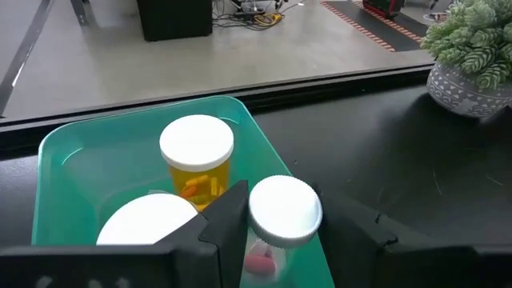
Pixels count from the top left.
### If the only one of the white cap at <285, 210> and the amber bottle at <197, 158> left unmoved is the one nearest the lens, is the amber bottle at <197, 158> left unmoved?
no

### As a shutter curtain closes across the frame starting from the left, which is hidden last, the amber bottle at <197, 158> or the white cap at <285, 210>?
the white cap

